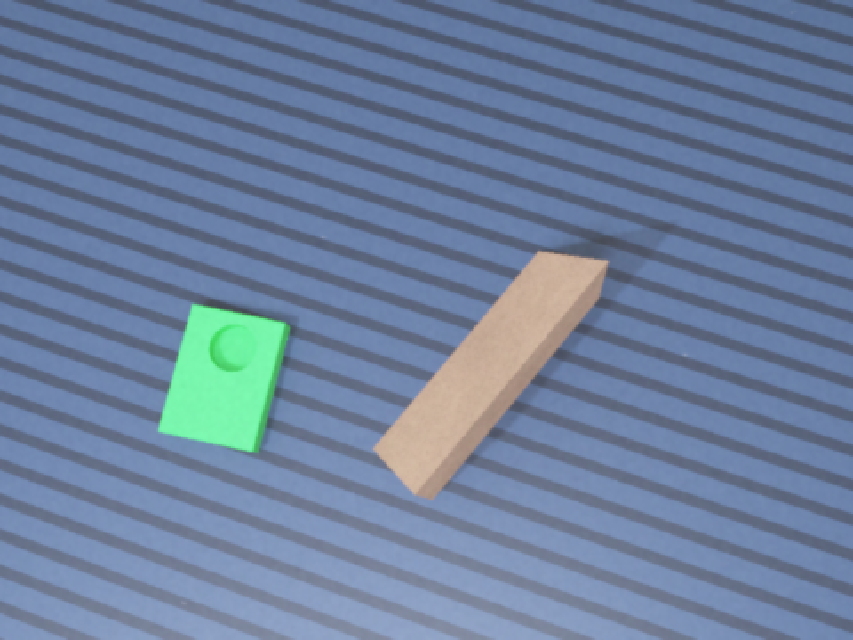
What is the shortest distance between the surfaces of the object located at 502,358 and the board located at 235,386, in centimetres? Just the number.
5.7
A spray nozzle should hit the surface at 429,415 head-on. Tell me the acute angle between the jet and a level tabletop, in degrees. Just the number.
28
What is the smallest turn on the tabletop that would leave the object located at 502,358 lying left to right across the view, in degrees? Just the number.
50
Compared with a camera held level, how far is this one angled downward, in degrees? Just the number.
77
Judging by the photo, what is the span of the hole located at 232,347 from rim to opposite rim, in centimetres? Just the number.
2.5
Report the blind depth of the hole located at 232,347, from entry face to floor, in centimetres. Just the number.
0.8
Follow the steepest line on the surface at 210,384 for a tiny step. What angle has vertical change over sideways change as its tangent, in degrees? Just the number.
0
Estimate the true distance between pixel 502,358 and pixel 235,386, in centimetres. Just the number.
14.4
